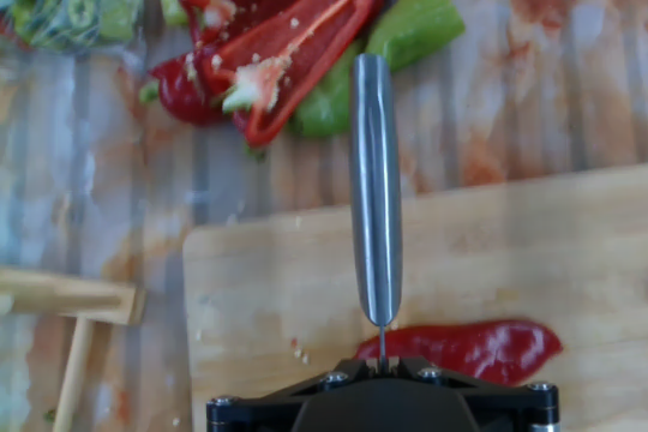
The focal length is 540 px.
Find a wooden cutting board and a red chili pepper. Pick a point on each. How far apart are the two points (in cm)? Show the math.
Wooden cutting board: at (612, 252), depth ~ 31.5 cm
Red chili pepper: at (273, 64), depth ~ 30.7 cm
Gap in the image plane ~ 22.2 cm
Depth gap = 31.5 - 30.7 = 0.8 cm
Distance = sqrt(gap in the image plane**2 + depth gap**2) = sqrt(22.2**2 + 0.8**2) = 22.2 cm
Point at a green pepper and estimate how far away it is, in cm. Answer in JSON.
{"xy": [417, 28], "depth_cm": 32.6}
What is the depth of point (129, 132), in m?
0.35
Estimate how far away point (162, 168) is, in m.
0.35
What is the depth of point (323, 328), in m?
0.31
